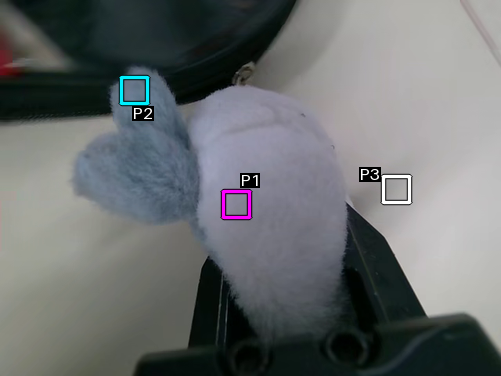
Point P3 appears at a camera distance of 15.9 cm.
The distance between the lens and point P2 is 6.1 cm.
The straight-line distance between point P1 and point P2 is 3.0 cm.
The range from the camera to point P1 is 5.9 cm.
